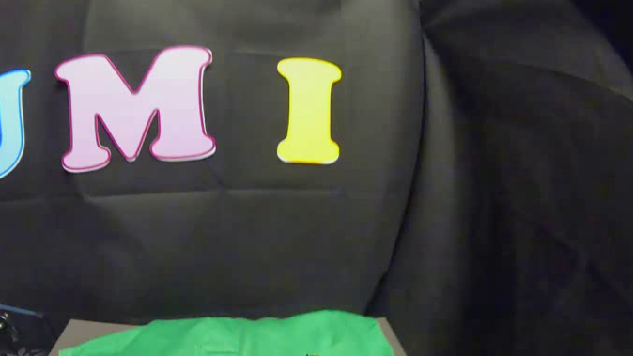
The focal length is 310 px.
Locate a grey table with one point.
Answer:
[65,344]

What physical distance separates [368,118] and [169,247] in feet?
1.990

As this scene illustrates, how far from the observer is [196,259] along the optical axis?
662 millimetres

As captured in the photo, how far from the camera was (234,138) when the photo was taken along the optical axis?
0.656 metres

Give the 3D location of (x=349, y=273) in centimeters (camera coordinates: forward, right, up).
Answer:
(83.2, 10.4, -30.2)

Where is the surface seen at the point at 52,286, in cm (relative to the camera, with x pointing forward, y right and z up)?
(51.1, -65.2, -28.8)

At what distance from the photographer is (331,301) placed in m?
0.833

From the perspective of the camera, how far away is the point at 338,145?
750 millimetres

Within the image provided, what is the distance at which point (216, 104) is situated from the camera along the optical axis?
0.630m

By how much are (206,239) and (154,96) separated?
1.298 ft

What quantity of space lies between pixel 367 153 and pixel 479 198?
0.314m

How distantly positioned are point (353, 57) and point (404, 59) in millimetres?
168

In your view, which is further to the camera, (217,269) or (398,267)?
(398,267)

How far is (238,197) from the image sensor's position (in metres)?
0.679

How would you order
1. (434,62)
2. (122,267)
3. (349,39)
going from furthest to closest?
(434,62) → (349,39) → (122,267)

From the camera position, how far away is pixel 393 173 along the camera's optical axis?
820mm

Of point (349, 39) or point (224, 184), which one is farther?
point (349, 39)

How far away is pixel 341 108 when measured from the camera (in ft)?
2.424
